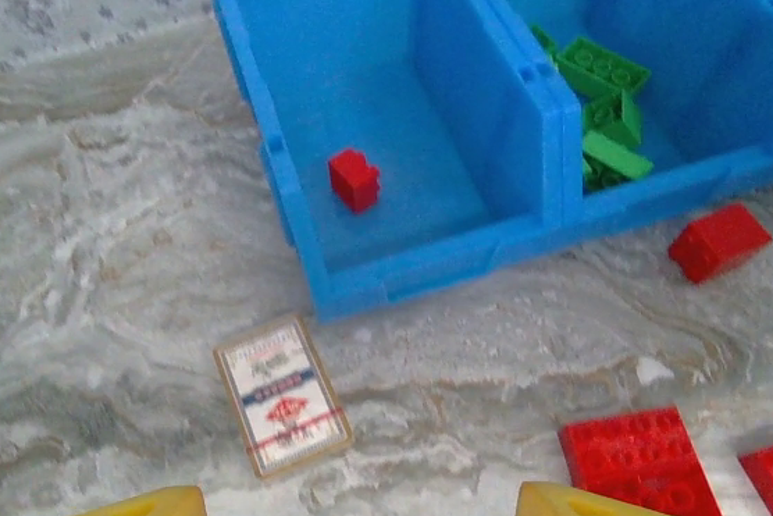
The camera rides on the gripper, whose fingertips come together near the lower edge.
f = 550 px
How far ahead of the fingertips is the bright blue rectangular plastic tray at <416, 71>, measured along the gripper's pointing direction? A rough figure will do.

17 in

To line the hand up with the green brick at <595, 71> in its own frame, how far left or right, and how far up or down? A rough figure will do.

7 in right and 2 in up

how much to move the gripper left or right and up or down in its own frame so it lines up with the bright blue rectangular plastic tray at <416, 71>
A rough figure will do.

2 in right and 2 in up

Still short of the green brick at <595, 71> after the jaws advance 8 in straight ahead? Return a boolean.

True

